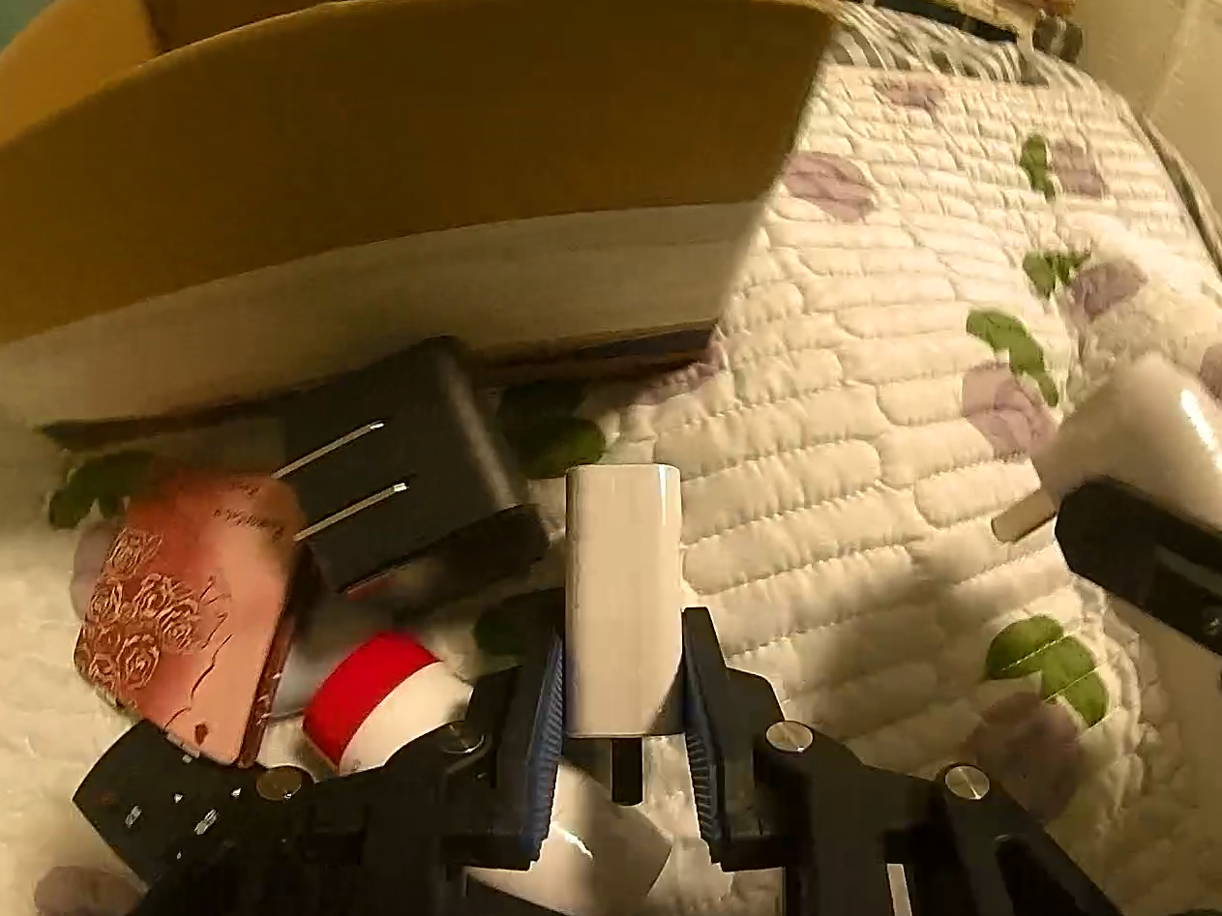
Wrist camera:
Prompt: To drag a cursor across this photo from the white charger block near x=626, y=588 to the black plug adapter, which way would you move the mouse, left or right?
A: left B: right
Response: A

Prompt: Sweeping sideways from the photo's centre, which direction gets you to the rose-patterned copper tin near x=189, y=605 before you hit the edge, left or right?
A: right B: left
Response: B

